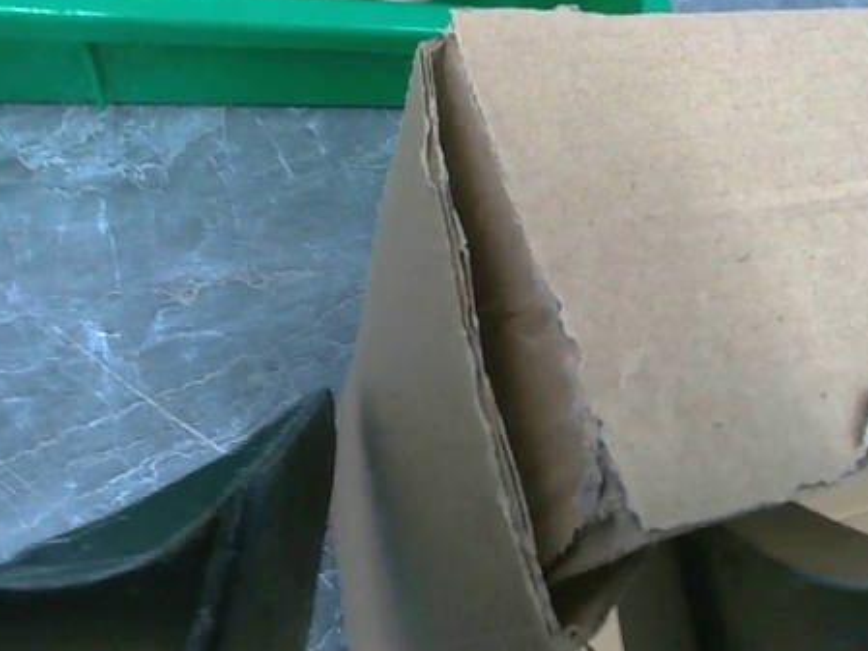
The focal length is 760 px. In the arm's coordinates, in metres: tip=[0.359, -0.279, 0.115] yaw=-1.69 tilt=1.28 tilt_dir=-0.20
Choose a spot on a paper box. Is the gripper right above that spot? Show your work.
Paper box: at (710, 263)
Spot straight below the gripper: (463, 411)
Offset right in the image ≈ 0.007 m
Offset up in the image ≈ -0.003 m
Image right, in the arm's axes = (cos(yaw), sin(yaw)) = (cos(-1.69), sin(-1.69)) = (-0.119, -0.993)
Image up, in the arm's axes = (-sin(yaw), cos(yaw)) = (0.993, -0.119)
Move = offset right · image right + offset up · image up = 0.007 · (-0.119, -0.993) + (-0.003) · (0.993, -0.119) = (-0.004, -0.007) m
Goal = tip + move = (0.359, -0.279) + (-0.004, -0.007) = (0.355, -0.286) m
Distance to move = √((-0.004)² + (-0.007)²) = 0.008 m
Lined up (within 0.02 m)? 0.008 < 0.02, so yes
